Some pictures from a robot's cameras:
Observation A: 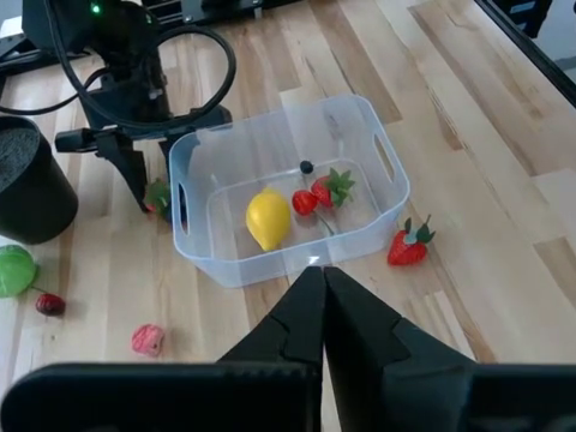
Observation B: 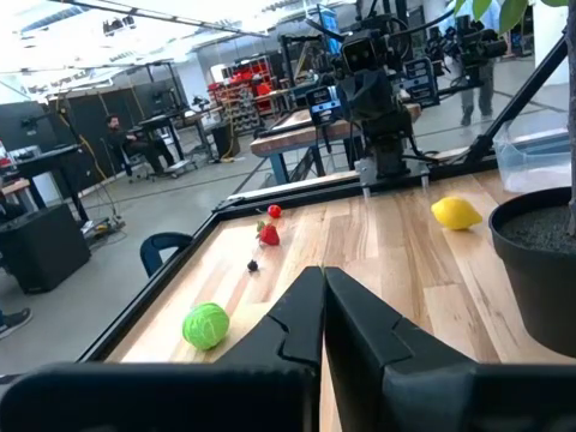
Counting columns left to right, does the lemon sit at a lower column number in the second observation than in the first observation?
No
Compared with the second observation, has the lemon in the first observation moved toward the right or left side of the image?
Left
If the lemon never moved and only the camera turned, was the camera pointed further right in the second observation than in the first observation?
No
